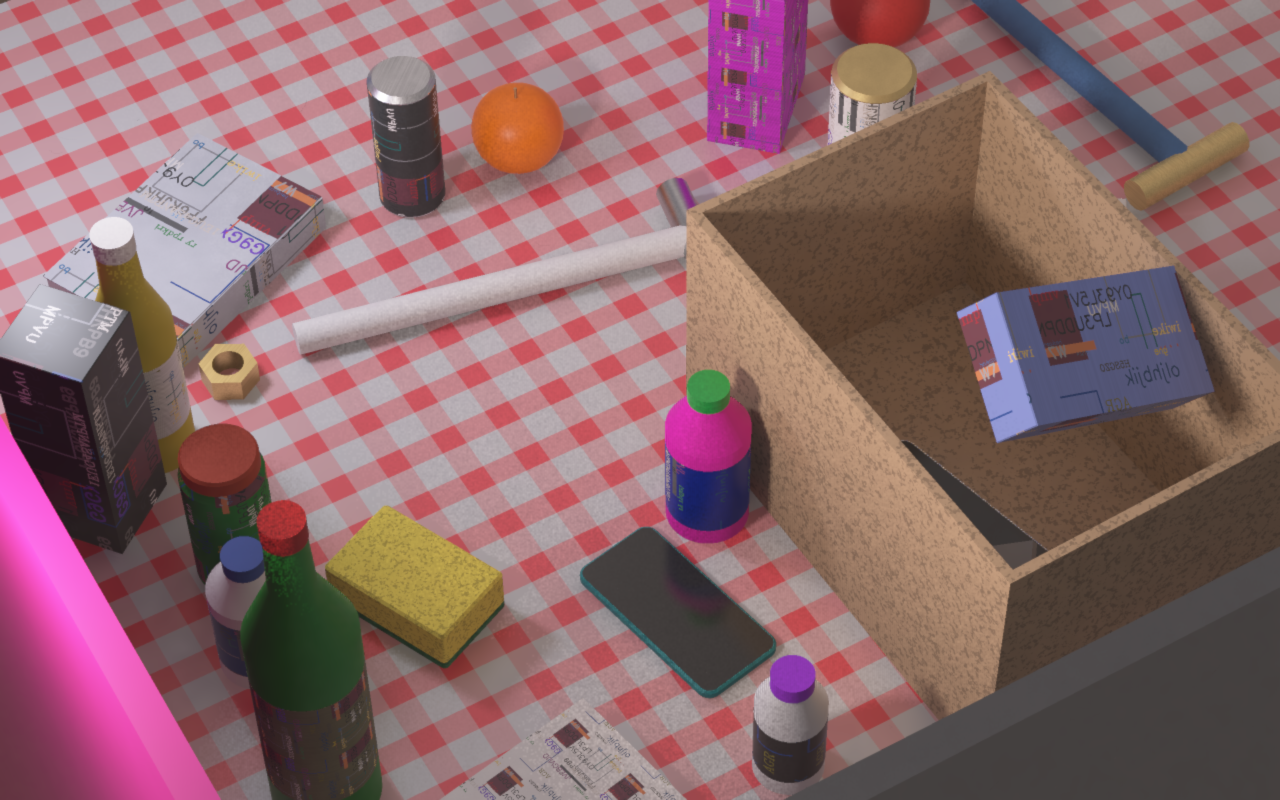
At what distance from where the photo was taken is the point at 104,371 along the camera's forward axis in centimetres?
204.9

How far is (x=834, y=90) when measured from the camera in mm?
2310

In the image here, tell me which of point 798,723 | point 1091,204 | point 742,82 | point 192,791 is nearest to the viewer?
point 192,791

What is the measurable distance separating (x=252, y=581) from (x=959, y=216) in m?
0.61

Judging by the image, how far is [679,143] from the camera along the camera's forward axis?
2430 millimetres

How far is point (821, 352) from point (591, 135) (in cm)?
50.4

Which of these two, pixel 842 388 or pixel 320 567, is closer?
pixel 842 388

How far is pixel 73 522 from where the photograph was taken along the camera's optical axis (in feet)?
7.09

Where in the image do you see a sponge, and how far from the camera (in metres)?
[417, 586], 2.099 metres

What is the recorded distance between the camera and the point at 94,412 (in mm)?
2053

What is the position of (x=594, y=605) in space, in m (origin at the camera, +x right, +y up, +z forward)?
(-0.033, -0.147, 2.135)

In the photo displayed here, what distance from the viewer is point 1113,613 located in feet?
6.50

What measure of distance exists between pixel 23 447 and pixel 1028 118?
0.75 m

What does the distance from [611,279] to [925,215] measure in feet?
0.86

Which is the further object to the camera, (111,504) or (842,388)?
(111,504)

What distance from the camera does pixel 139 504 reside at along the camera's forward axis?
217.1 cm

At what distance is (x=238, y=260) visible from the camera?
2305 mm

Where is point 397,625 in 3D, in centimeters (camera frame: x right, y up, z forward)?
(-17.0, -15.9, 210.0)
